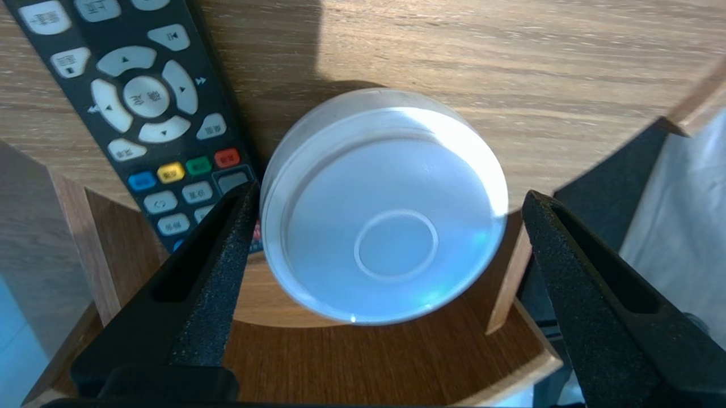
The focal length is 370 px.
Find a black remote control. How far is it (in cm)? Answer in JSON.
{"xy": [141, 107], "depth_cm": 11.8}
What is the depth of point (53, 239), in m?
0.795
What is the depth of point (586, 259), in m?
0.093
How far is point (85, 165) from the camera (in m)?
0.142
